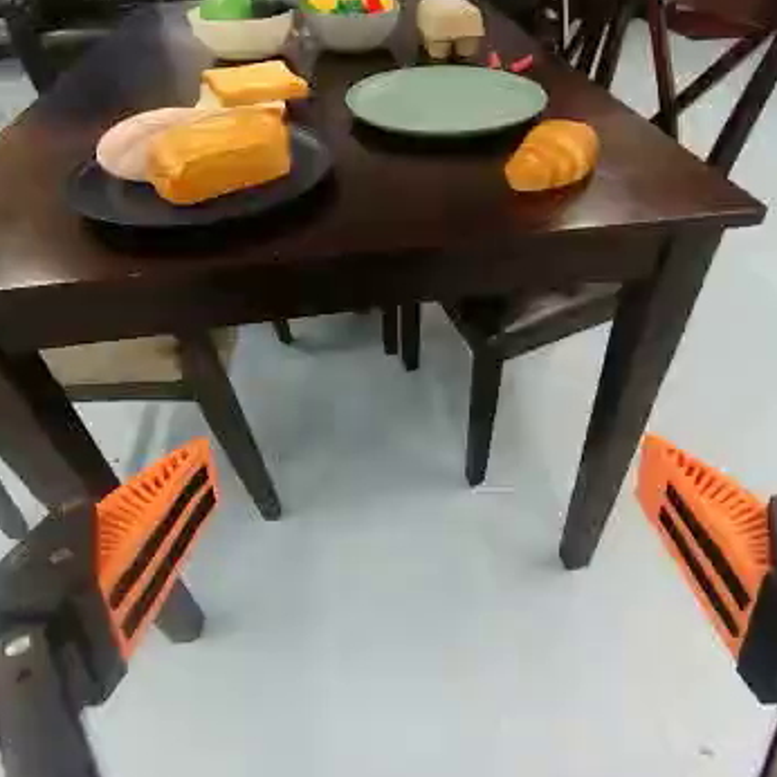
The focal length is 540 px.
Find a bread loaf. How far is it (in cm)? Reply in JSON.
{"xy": [221, 158], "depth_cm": 48.0}
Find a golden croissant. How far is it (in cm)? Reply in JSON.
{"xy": [555, 158], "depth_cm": 51.3}
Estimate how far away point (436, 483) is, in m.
1.110
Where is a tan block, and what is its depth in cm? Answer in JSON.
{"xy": [450, 25], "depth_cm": 84.7}
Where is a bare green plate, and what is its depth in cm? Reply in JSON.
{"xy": [450, 97], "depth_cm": 71.2}
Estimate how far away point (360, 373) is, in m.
1.346
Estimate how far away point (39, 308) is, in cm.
43.5
